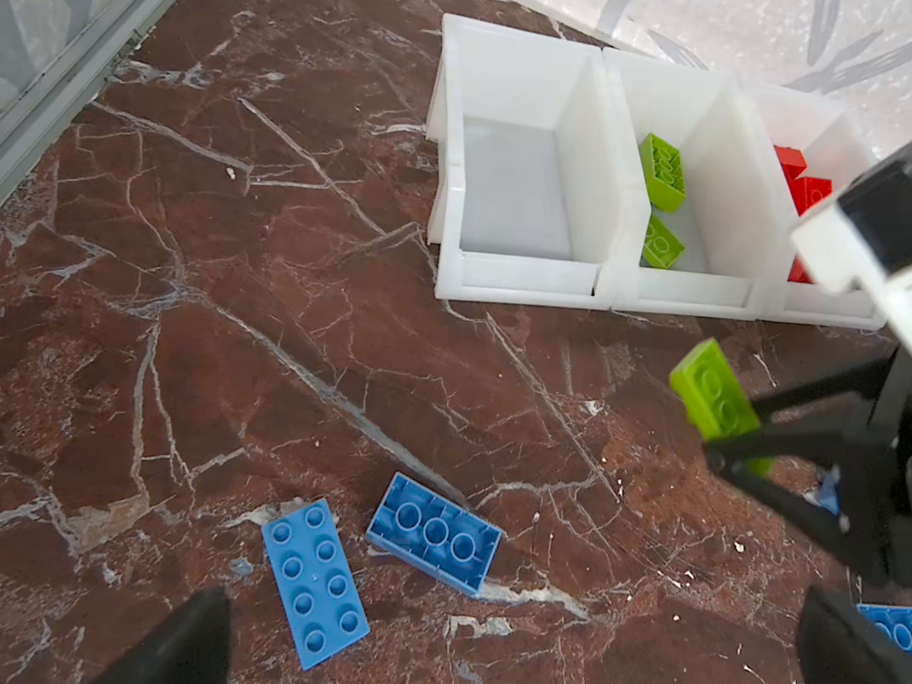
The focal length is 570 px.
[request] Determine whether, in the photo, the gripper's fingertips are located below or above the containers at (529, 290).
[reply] In the photo, the gripper's fingertips are below the containers at (529, 290).
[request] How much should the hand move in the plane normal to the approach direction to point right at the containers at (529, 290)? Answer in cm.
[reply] It's 1.5 centimeters to the right and 7.3 centimeters down.
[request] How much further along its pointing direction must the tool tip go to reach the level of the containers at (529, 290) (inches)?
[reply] The containers at (529, 290): 10.6 inches.
